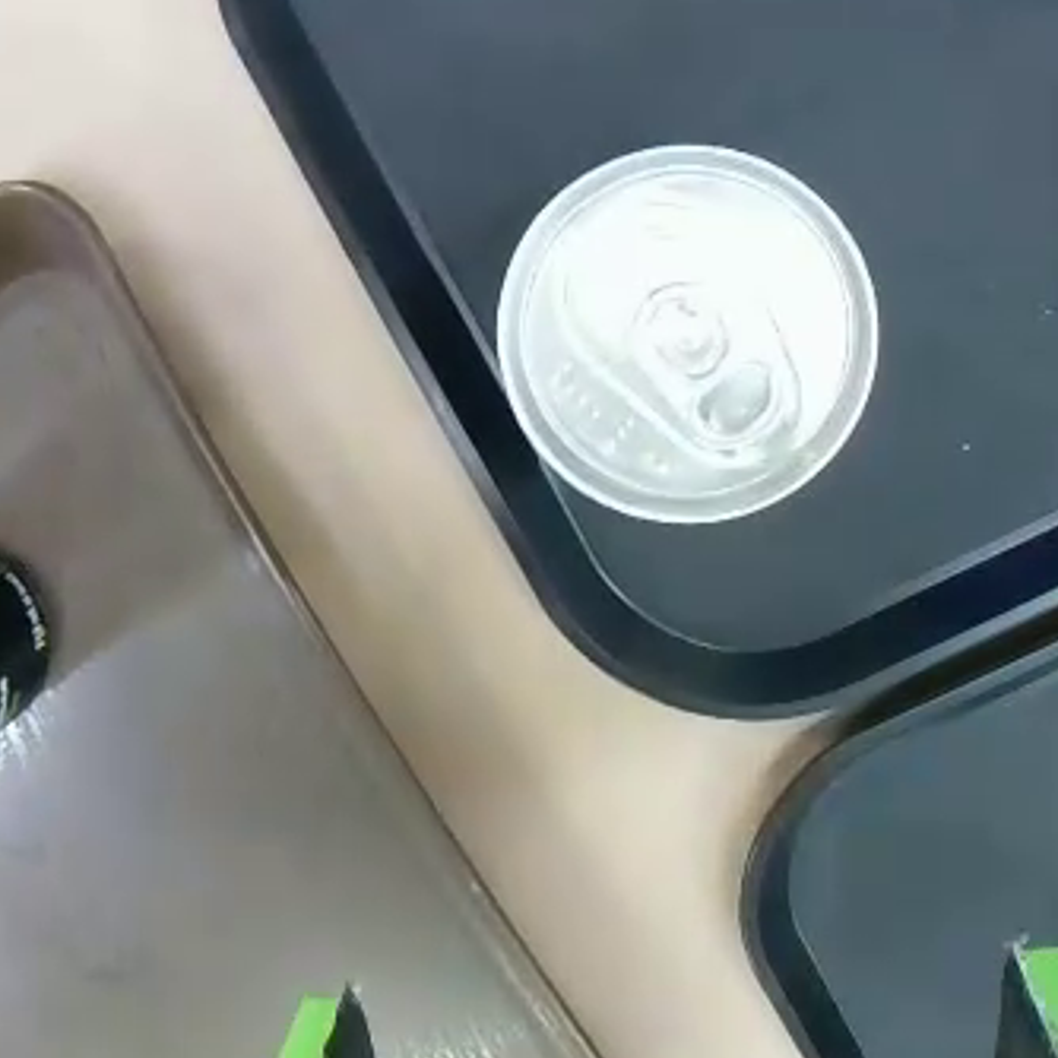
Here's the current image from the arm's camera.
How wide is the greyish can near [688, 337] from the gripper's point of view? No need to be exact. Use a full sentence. The span of the greyish can near [688, 337] from edge to edge is 5 cm.
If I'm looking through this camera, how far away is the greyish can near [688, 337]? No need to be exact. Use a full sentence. Along the camera's viewing axis, the greyish can near [688, 337] is 15 cm out.
